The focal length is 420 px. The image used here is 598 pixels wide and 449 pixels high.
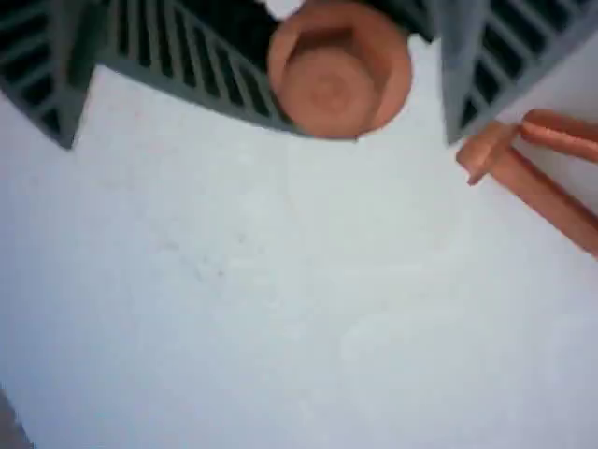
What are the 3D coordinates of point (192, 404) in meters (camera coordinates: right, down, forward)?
(-0.057, 0.096, 0.226)

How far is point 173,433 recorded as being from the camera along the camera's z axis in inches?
8.59

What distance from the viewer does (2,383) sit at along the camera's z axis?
0.201 m

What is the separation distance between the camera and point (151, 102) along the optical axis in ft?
0.772

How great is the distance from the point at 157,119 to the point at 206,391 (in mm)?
152

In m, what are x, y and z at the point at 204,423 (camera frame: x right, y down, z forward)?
(-0.050, 0.105, 0.224)

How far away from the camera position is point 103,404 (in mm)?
213

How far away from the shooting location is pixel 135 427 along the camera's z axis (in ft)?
0.704

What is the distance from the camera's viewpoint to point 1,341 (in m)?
0.208

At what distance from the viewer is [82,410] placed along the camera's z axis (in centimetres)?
20.9

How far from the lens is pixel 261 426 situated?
23.1 cm

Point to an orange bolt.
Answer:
(338, 70)
